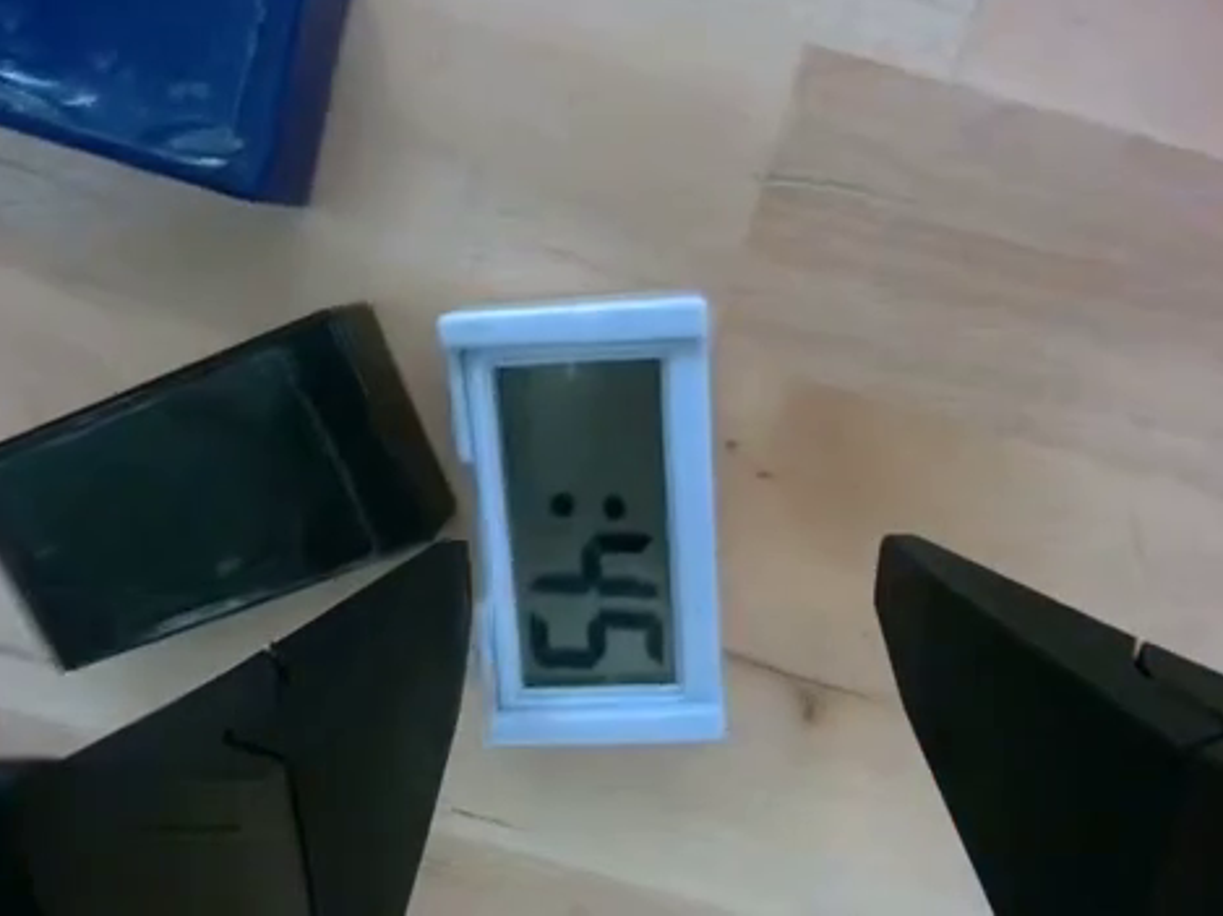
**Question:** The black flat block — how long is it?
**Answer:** 6.3 centimetres

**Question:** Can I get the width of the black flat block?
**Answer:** 3.4 centimetres

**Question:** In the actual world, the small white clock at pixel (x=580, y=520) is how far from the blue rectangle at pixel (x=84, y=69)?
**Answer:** 8.4 centimetres

